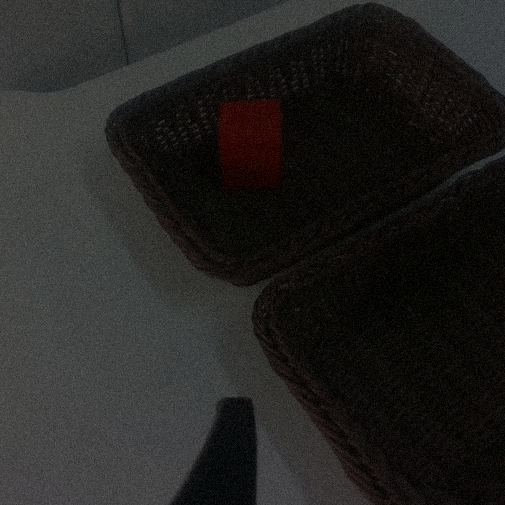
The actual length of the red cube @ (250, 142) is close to 0.068 m.
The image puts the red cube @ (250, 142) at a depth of 0.492 m.
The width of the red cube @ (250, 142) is 0.048 m.
